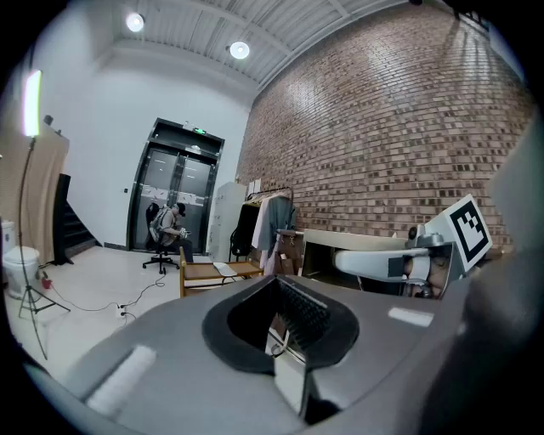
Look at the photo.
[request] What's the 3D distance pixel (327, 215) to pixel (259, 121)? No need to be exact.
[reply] Best guess: 3.2 m.
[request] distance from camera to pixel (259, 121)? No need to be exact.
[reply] Approximately 2.9 m.
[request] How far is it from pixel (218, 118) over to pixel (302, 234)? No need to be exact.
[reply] About 4.2 m.
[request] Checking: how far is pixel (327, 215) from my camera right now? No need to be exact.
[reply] About 1.2 m from the camera.
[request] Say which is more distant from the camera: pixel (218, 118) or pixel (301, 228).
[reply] Pixel (218, 118), by depth.
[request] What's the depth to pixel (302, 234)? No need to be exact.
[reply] Roughly 0.8 m.
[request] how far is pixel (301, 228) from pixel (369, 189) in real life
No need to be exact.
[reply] Around 0.8 m.
